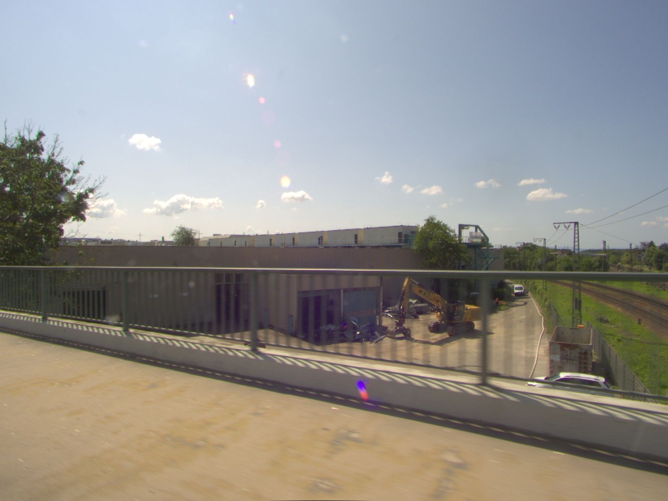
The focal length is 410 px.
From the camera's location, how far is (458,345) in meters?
40.5

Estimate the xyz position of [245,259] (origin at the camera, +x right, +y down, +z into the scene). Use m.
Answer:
(-11.35, 1.04, 51.90)

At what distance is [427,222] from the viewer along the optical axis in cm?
6889

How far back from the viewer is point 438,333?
45895 mm

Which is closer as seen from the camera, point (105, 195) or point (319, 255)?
point (105, 195)

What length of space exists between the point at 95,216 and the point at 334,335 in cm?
2729

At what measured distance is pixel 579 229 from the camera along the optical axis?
49.4 m

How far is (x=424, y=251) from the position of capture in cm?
7202

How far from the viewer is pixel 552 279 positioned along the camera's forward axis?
3.09 metres

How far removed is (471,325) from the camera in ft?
156

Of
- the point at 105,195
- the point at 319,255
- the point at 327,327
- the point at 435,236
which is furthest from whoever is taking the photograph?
the point at 435,236

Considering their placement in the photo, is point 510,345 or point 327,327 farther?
point 327,327

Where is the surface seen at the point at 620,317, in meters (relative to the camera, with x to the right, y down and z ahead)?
(40.93, 9.33, 60.25)

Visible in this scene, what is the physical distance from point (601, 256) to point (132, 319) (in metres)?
53.7

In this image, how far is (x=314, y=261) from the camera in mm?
58159

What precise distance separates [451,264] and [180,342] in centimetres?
4521

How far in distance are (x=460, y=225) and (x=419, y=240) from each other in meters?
11.3

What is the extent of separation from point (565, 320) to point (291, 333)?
35.4 metres

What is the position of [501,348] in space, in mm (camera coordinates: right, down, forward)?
(15695, 8854, 38919)

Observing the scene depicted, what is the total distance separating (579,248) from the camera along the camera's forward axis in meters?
49.4

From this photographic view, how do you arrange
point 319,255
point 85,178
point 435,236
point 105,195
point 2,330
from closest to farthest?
point 2,330, point 85,178, point 105,195, point 319,255, point 435,236

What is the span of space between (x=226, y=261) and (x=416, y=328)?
24234mm
